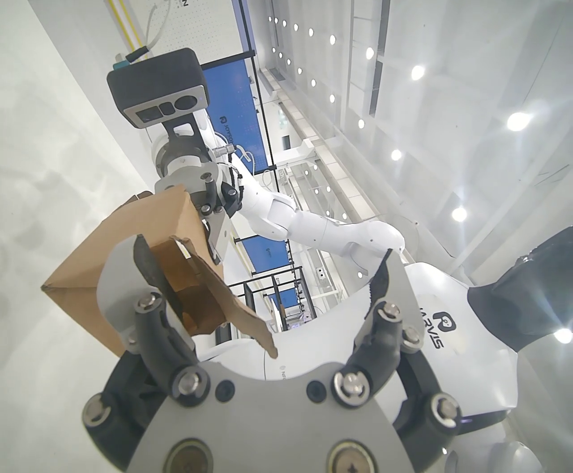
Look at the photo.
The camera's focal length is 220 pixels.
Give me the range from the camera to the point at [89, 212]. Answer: About 34 centimetres.
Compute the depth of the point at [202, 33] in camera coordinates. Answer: About 206 centimetres.
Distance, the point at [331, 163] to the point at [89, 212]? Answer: About 669 centimetres.
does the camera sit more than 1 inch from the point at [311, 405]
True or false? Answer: True.
